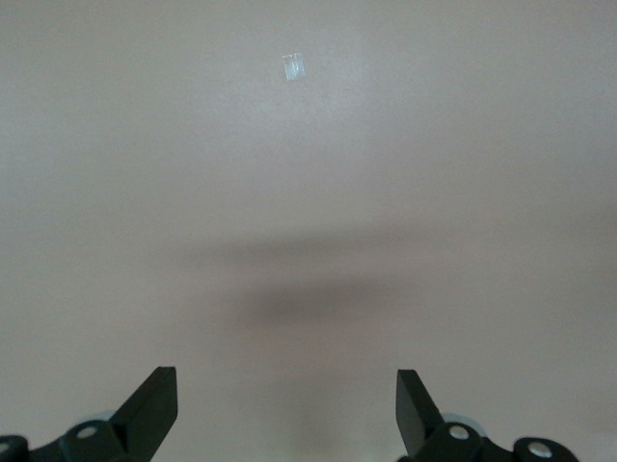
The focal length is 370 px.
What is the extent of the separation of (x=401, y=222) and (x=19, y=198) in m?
0.539

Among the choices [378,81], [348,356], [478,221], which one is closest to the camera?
[378,81]

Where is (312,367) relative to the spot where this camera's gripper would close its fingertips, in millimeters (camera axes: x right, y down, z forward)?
(12, 141, 410)

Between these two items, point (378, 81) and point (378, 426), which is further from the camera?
point (378, 426)

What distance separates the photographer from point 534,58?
0.477 metres

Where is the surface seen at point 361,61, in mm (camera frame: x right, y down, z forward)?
(64, -225, 479)

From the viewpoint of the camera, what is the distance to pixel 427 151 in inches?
19.82

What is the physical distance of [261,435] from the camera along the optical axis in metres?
0.601

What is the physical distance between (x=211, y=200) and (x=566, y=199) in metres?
0.494

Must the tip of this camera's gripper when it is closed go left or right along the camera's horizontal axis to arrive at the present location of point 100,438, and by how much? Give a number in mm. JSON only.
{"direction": "left", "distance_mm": 49}

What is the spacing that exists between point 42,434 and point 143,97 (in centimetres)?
56.1

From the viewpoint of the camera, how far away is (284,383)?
58.1 centimetres

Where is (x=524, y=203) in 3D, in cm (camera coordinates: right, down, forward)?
(29.7, -4.4, 51.7)

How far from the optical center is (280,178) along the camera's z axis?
513mm

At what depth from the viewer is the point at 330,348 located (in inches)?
22.33

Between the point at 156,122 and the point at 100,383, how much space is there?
1.355ft

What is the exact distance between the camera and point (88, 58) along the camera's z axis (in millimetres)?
482

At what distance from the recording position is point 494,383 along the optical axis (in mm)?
575

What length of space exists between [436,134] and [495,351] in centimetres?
33.9

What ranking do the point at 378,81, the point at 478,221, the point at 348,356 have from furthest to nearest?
the point at 348,356, the point at 478,221, the point at 378,81

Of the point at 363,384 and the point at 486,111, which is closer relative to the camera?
the point at 486,111

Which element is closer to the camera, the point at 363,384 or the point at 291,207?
the point at 291,207

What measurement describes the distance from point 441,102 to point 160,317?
1.645 feet

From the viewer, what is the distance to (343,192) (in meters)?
0.516

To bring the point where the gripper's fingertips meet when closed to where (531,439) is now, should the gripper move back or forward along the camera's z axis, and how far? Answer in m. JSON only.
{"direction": "back", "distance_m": 0.065}

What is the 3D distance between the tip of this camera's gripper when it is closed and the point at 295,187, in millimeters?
374

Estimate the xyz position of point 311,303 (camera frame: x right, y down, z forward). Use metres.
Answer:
(0.001, 0.101, 0.552)
